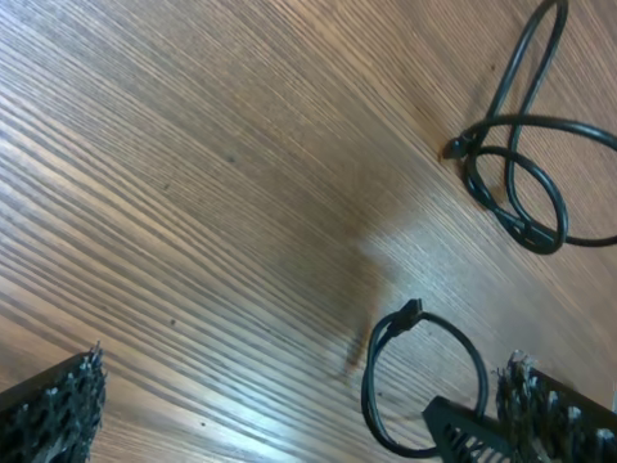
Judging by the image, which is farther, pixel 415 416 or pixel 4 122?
pixel 415 416

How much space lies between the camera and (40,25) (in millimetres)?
197

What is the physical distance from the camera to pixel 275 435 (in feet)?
1.089

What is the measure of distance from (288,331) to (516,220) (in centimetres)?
18.4

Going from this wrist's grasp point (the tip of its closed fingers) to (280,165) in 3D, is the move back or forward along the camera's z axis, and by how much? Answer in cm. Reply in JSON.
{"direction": "forward", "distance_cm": 16.1}

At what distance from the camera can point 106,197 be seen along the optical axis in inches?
9.17

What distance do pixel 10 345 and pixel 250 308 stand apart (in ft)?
0.473

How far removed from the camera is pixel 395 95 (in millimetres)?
262

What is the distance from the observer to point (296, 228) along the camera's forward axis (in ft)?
0.897

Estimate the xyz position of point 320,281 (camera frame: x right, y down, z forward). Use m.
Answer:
(0.009, 0.035, 0.294)

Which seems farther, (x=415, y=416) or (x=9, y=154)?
(x=415, y=416)

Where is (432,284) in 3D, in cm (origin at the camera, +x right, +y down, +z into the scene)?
(9.7, 4.2, 32.4)

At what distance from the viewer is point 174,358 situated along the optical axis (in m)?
0.281

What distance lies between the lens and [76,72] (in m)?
0.208

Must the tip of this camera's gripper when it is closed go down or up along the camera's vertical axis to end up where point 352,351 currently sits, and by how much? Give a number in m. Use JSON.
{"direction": "down", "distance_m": 0.060}

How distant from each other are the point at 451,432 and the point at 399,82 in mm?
218

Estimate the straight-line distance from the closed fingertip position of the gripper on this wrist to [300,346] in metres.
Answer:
0.219

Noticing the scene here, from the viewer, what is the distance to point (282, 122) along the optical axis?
0.247 metres

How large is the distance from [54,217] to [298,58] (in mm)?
163

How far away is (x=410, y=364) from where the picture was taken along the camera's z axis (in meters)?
0.348

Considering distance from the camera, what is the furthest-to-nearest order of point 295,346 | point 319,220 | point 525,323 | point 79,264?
point 525,323, point 295,346, point 319,220, point 79,264

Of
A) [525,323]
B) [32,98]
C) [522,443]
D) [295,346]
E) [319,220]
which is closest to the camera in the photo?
[522,443]

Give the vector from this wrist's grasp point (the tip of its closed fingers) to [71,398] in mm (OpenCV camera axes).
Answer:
(-46, -1, -12)

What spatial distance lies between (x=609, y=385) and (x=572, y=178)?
26.7 cm

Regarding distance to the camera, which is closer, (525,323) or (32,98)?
(32,98)

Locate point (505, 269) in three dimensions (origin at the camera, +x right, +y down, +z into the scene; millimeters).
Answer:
(162, 31, 342)

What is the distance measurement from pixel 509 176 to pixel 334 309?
0.161m
